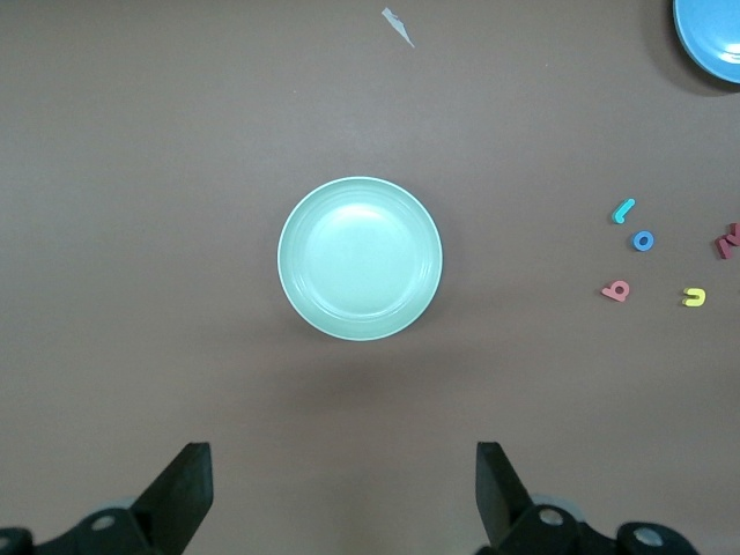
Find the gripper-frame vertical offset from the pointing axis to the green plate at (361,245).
7.3 centimetres up

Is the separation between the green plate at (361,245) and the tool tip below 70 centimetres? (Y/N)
Y

